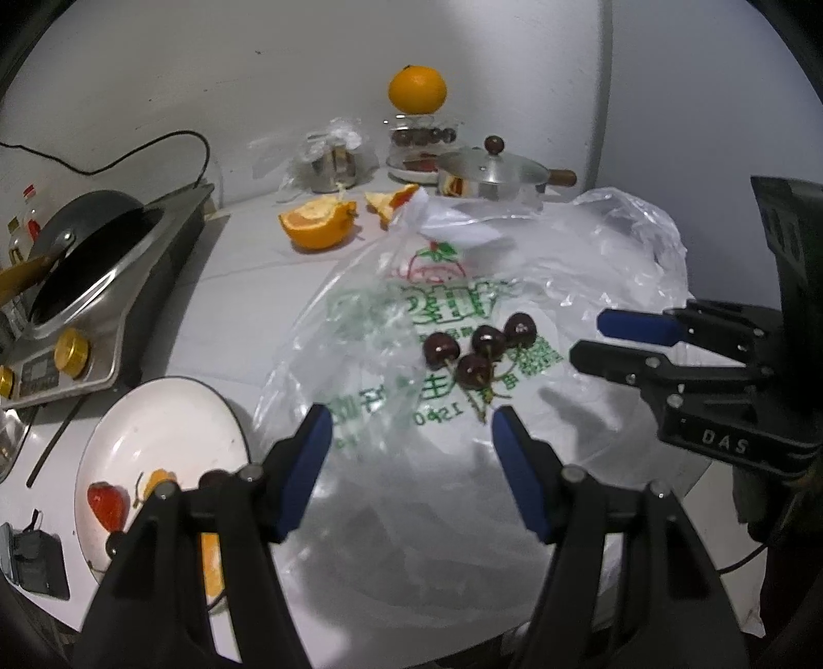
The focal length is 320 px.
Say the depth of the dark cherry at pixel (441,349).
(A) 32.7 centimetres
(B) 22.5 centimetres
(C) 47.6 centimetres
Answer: B
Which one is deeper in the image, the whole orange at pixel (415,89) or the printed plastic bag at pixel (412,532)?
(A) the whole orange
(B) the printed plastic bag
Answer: A
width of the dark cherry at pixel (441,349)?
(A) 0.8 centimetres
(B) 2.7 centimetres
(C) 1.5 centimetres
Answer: B
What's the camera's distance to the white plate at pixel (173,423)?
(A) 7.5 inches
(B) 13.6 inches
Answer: A
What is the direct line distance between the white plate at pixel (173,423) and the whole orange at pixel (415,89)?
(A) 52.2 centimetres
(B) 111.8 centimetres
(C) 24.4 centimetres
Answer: A
